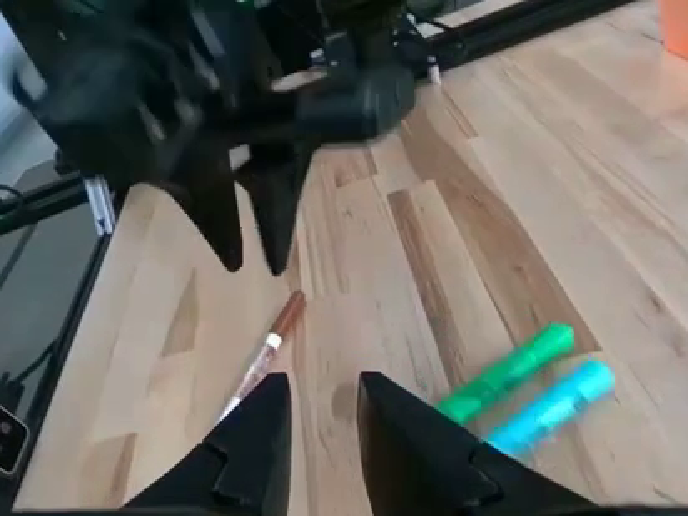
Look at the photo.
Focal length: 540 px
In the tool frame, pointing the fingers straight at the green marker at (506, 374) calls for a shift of 12.1 cm to the right and 9.3 cm down.
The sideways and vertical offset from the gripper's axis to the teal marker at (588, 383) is 15.7 cm to the right and 8.8 cm down.
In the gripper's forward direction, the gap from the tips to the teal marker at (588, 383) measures 16.1 cm.
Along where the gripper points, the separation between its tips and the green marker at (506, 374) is 18.1 cm.
